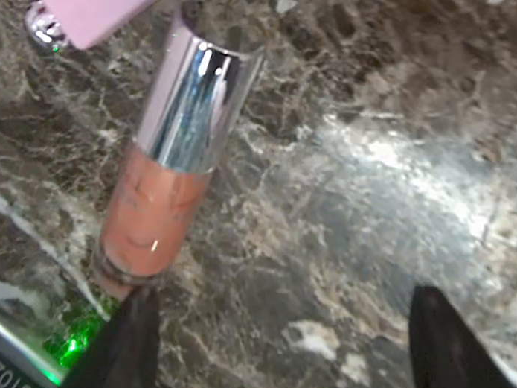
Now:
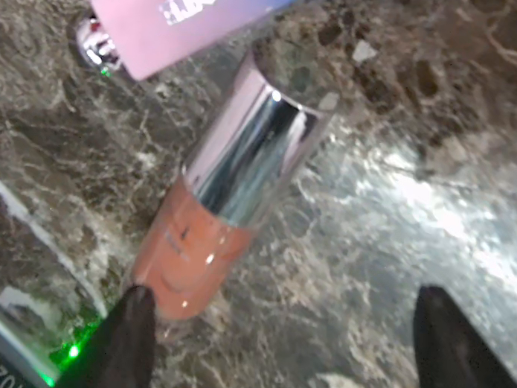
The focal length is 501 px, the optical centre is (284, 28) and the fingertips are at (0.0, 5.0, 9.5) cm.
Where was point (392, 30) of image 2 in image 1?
out of view
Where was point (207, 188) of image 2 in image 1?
[155, 142]
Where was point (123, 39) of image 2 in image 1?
[63, 13]
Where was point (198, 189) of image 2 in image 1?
[147, 145]
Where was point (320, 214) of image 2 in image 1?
[269, 164]
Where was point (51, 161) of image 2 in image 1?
[23, 151]
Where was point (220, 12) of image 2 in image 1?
out of view
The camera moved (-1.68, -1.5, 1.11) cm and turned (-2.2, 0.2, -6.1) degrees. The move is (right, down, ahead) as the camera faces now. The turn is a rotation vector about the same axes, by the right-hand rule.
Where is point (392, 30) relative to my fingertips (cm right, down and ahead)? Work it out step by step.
Same point in image 1: out of view, so can't triangulate
Depth by eye ≈ 10.7 cm
Right of the camera = (x − centre x) × depth ÷ focal length = (392 − 284) × 10.7 ÷ 501 = 2.3 cm
Down from the camera = (y − centre y) × depth ÷ focal length = (30 − 28) × 10.7 ÷ 501 = 0.0 cm
From the fingertips = (right, down, depth) − fingertips = (2.3, 0.0, 10.7) − (0.0, 5.0, 9.5) = (2.3, -5.0, 1.2) cm
Would the fingertips close on that exact spot? no
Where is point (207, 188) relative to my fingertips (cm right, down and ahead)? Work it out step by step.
Same point in image 1: (155, 142)
Lens distortion: small
Without the rotation = (155, 142) rotated by (2.2, -0.2, 6.1) degrees = (144, 108)
Disparity in y = 108 − 188 = -80 px
Pixels from centre = 108 − 28 = 80 px
Depth = (focal length × move down − pixels from centre × move ahead) ÷ disparity = (501 × (-1.5) − 80 × 1.11) ÷ (-80) = (-751.5 − 88.8) ÷ (-80) = -840.3 ÷ (-80) = 10.5 cm
Right of the camera ≈ -1.6 cm
Down from the camera ≈ 3.1 cm
From the fingertips = (right, down, depth) − fingertips = (-1.6, 3.1, 10.5) − (0.0, 5.0, 9.5) = (-1.6, -1.9, 1.0) cm
Would the fingertips close on that exact spot? no
